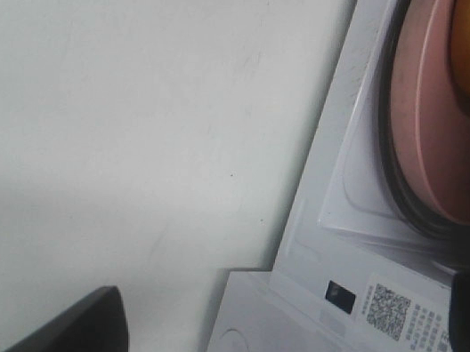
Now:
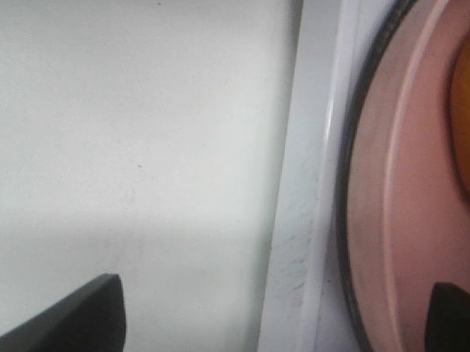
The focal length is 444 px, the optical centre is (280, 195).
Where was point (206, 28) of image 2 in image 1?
out of view
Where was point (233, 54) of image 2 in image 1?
out of view
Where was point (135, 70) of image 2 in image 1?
out of view
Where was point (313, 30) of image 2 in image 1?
out of view
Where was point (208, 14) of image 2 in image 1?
out of view
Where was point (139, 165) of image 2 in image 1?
out of view
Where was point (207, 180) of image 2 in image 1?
[300, 17]
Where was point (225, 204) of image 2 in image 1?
[305, 38]
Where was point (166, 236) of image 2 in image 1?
[272, 42]
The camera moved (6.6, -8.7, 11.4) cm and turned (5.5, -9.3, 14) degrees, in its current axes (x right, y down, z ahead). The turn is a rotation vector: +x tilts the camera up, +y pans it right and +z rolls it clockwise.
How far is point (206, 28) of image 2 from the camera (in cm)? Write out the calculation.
In image 1: out of view, so can't triangulate
Depth by eye ≈ 18.3 cm
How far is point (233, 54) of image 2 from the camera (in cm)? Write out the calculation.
In image 1: out of view, so can't triangulate
Depth by eye ≈ 18.8 cm
